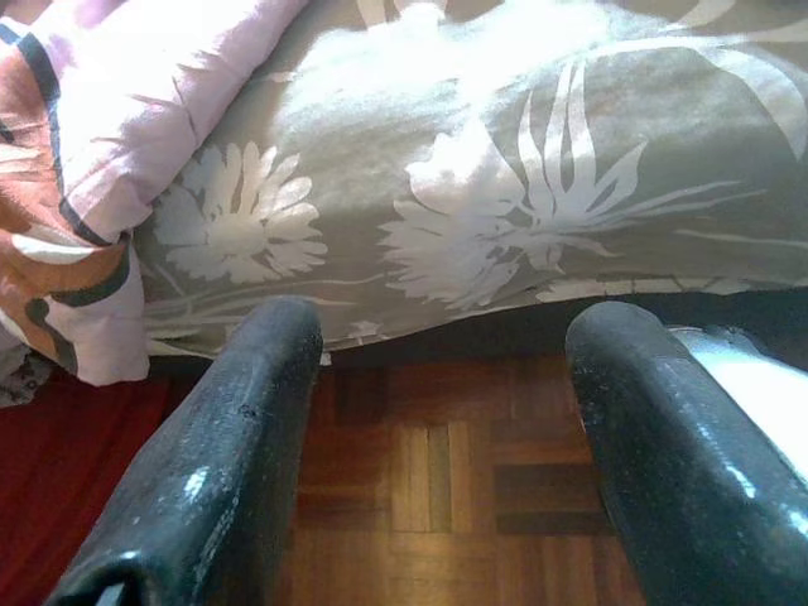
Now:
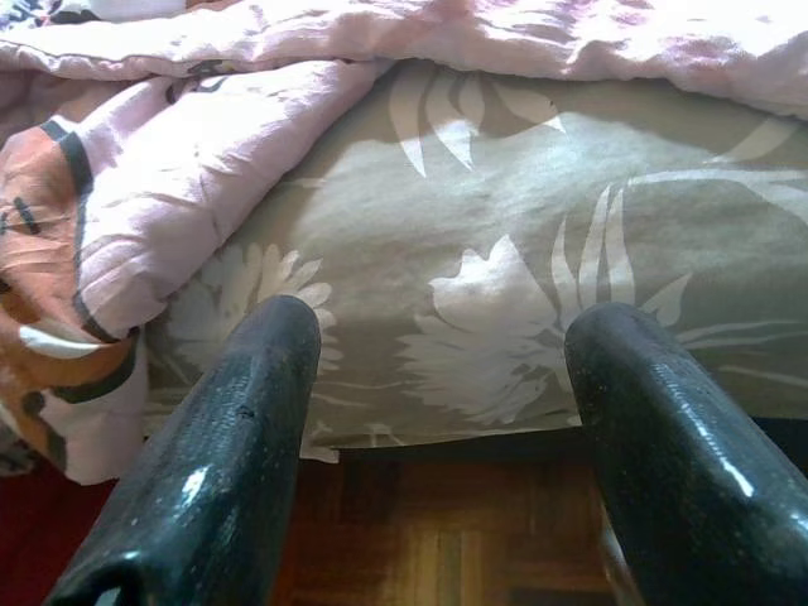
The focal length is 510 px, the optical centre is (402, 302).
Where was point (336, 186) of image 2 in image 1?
[308, 78]
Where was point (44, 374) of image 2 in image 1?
[44, 280]
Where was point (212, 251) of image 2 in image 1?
[191, 153]
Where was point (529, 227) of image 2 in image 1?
[497, 107]
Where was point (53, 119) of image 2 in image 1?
[2, 21]
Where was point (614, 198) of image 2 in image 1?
[575, 73]
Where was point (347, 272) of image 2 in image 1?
[326, 164]
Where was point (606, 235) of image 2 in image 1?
[569, 110]
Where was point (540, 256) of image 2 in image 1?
[508, 135]
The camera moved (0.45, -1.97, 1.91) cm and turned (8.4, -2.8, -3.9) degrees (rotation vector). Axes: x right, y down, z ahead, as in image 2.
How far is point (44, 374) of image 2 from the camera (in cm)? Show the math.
Same point in image 1: (44, 280)
Lens distortion: small
Corrected for the turn = (44, 280) rotated by (-8.4, 2.8, 3.9) degrees = (79, 332)
Shift in y = 332 - 374 = -42 px
Pixels from centre = 332 - 302 = 30 px
Depth = (focal length * move down - pixels from centre * move ahead) / shift = (510 * (-1.97) - 30 * 1.91) / (-42) = (-1004.7 - 57.3) / (-42) = -1062 / (-42) = 25.3 cm
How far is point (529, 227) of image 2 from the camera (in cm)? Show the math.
Same point in image 1: (497, 107)
Lens distortion: small
Corrected for the turn = (497, 107) rotated by (-8.4, 2.8, 3.9) degrees = (529, 194)
Shift in y = 194 - 227 = -33 px
Pixels from centre = 194 - 302 = -108 px
Depth = (focal length * move down - pixels from centre * move ahead) / shift = (510 * (-1.97) - (-108) * 1.91) / (-33) = (-1004.7 - (-206.28)) / (-33) = -798.42 / (-33) = 24.2 cm
